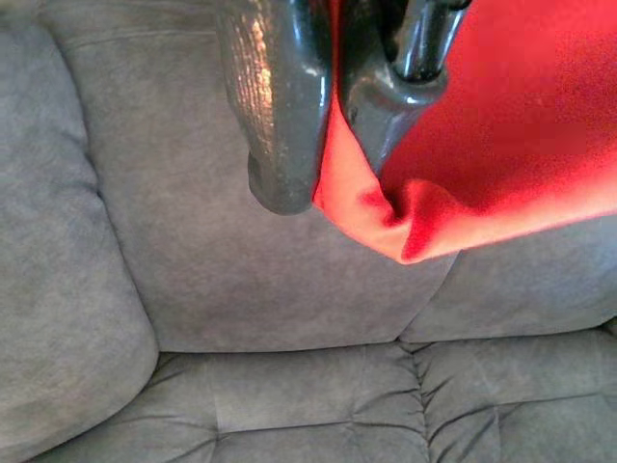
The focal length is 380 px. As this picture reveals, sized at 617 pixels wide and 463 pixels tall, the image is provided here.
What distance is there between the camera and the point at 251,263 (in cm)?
53.1

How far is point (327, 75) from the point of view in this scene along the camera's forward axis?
5.6 cm

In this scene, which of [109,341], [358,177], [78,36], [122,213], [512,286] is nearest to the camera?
[358,177]

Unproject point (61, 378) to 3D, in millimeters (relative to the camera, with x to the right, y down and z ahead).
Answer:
(-344, 204, 522)

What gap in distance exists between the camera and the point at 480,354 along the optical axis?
80.2 centimetres

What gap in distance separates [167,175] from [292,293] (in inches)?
10.59

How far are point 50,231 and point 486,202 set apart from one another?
0.425 m

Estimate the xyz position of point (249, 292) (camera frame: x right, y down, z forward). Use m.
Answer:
(-0.095, 0.095, 0.582)

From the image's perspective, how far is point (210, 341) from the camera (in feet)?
2.267

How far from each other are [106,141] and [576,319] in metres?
0.895

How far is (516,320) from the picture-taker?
75.4 centimetres

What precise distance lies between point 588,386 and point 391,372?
16.84 inches

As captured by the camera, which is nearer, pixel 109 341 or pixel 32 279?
pixel 32 279

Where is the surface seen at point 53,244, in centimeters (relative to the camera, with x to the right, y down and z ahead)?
(-26.6, 1.4, 39.1)

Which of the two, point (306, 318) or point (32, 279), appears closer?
point (32, 279)

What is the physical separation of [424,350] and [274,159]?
832mm

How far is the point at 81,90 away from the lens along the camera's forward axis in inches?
14.31

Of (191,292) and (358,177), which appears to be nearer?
(358,177)

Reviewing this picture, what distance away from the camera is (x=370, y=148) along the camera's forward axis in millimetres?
63

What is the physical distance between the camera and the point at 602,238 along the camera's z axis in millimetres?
570

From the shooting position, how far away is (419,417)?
29.81 inches

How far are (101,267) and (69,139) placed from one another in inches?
6.54

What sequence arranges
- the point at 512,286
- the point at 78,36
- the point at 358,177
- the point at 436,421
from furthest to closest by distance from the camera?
the point at 436,421 → the point at 512,286 → the point at 78,36 → the point at 358,177
